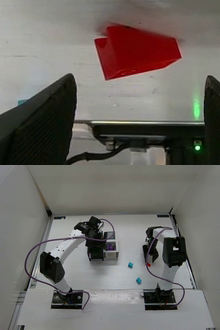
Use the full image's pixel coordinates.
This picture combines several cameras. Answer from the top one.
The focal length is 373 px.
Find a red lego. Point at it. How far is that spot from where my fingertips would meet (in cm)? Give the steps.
Where the fingertips would meet: pixel (139, 82), depth: about 14.9 cm
Red lego: pixel (136, 50), depth: about 15.7 cm
Ahead = object depth - fingertip depth = 15.7 - 14.9 = 0.8 cm
Right of the fingertips: about -0.2 cm
Down from the fingertips: about -1.2 cm
Total distance = sqrt(ahead^2 + right^2 + down^2) = sqrt(0.8^2 + (-0.2)^2 + (-1.2)^2) = 1.5 cm
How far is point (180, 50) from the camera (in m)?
0.182
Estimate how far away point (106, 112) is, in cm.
30.7
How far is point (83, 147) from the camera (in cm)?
44.3
